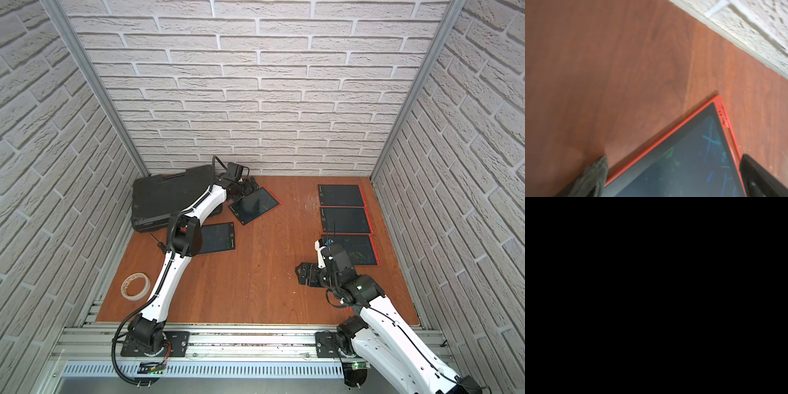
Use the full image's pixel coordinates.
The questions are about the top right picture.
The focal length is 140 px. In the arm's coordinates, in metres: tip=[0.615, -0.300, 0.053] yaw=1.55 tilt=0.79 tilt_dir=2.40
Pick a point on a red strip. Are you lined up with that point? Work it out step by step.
Red strip: pixel (732, 137)
Where the gripper would land, going straight down: (659, 147)
Gap right in the image ≈ 0.103 m
Gap up in the image ≈ -0.008 m, after correcting for the viewing angle (in raw pixels, the point is above the landing spot)
Image right, in the arm's axes = (cos(yaw), sin(yaw)) = (cos(1.55), sin(1.55)) = (0.021, 1.000)
Image up, in the arm's axes = (-sin(yaw), cos(yaw)) = (-1.000, 0.021)
Move = gap right * image right + gap up * image up = 0.103 * (0.021, 1.000) + (-0.008) * (-1.000, 0.021) = (0.010, 0.103) m
Target = tip + move = (0.615, -0.300) + (0.010, 0.103) = (0.625, -0.197) m
Length of the move = sqrt(0.010^2 + 0.103^2) = 0.103 m
Lined up (within 0.02 m)? 0.103 >= 0.02, so no
